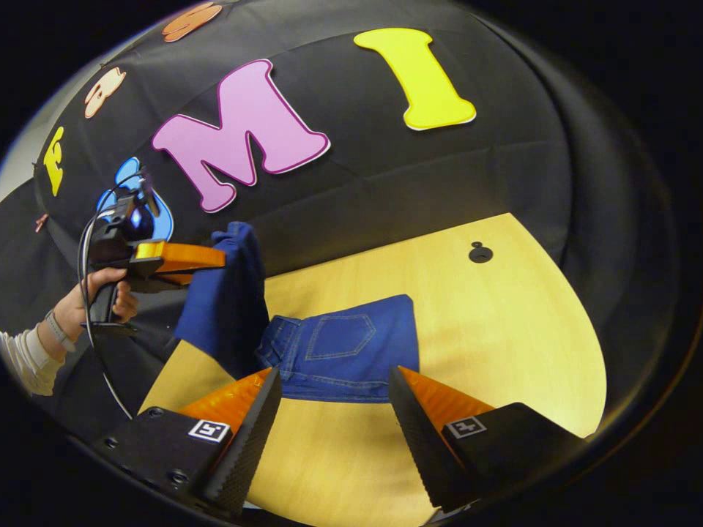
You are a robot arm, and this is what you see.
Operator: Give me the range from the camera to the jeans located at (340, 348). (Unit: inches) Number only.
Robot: 15.4
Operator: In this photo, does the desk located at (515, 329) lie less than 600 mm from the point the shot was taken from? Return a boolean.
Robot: true
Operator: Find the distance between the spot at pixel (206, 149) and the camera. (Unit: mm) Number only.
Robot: 385
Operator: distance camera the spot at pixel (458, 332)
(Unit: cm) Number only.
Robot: 33.7
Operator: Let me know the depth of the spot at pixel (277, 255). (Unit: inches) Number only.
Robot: 24.0
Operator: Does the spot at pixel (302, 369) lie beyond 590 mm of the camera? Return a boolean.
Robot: false
